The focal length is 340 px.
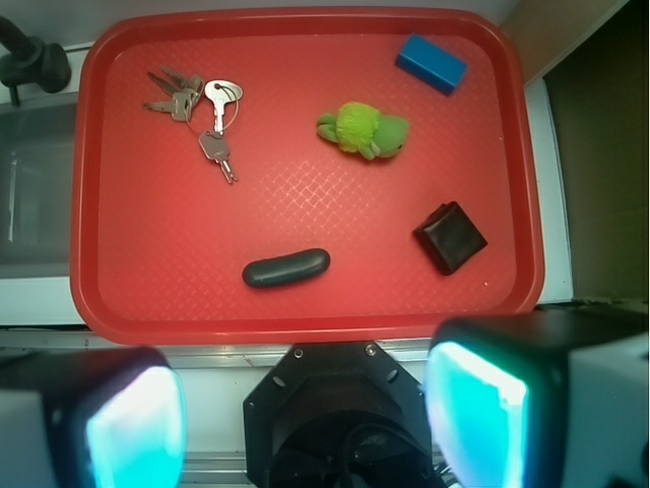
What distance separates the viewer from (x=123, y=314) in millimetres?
276

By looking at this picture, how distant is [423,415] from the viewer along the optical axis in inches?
9.83

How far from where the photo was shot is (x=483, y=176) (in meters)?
0.285

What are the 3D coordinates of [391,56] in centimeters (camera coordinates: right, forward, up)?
(7.4, 29.2, 17.2)

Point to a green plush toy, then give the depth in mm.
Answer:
[365,131], 259 mm

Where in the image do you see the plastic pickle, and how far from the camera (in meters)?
(286, 268), 0.264 meters

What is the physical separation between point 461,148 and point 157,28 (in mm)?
289

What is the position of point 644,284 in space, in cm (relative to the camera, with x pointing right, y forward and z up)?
(24.5, 21.8, -2.6)

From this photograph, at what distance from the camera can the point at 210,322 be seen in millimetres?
274

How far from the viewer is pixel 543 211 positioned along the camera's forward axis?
28.5 cm

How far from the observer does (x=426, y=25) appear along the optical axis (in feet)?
0.936

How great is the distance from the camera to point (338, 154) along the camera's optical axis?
285 millimetres

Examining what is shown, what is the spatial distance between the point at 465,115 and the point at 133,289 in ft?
1.062

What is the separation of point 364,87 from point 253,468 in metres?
0.322

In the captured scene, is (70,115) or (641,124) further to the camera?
(70,115)

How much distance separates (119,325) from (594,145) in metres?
0.417

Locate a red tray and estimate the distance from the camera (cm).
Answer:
[103,183], 28.3 cm

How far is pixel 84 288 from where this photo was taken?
0.268 m

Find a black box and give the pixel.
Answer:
(449, 237)

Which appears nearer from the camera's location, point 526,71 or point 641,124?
point 641,124

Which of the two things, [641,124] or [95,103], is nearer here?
[641,124]

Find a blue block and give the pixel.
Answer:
[432, 63]
